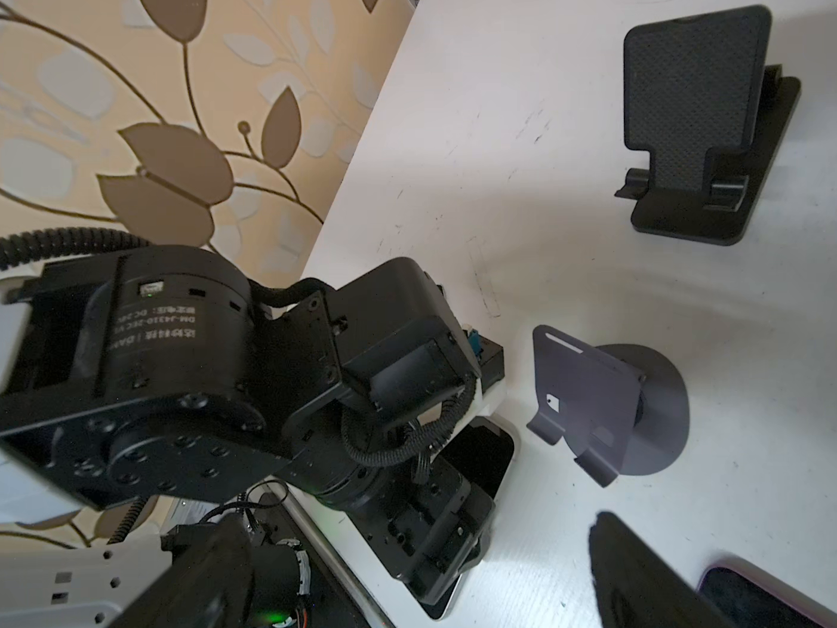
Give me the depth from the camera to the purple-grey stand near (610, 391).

20 centimeters or so.

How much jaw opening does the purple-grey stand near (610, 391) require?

I'd put it at 10 centimeters.

